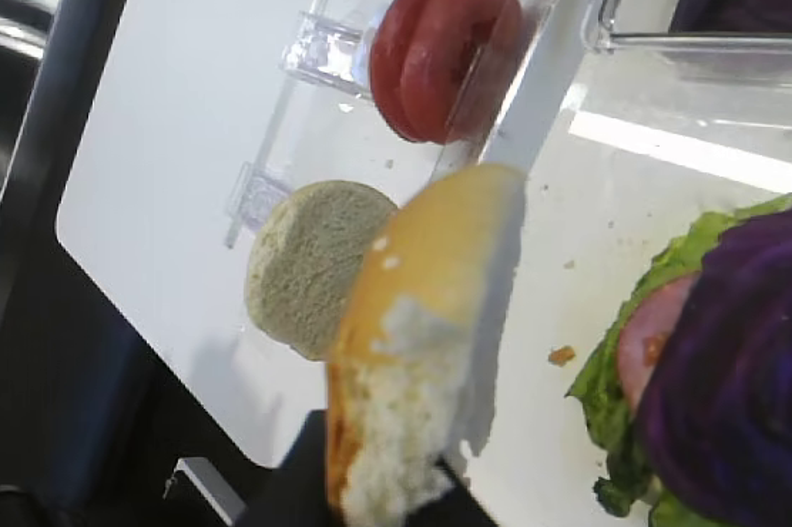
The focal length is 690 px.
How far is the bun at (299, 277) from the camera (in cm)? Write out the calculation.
Physical span: about 7.8 cm
Edge pixels: (271, 336), (346, 182)
Span in pixels = sqrt((346 - 271)^2 + (336 - 182)^2) = 171 px
Distance from the camera = focal length * physical span / span in pixels = 690 * 7.8 / 171 = 31.5 cm
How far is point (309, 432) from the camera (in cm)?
10.8
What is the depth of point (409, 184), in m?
0.367
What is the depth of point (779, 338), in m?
0.187
